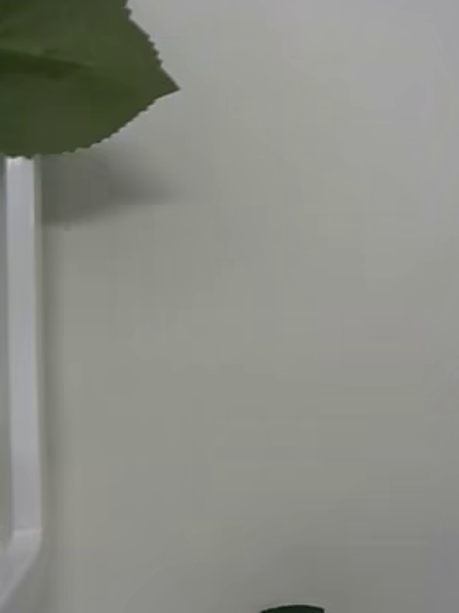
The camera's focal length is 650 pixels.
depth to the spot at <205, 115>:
37.2cm
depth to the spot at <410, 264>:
41.3cm
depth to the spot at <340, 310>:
38.8cm
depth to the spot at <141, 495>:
32.5cm
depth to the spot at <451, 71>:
45.2cm
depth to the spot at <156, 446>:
33.1cm
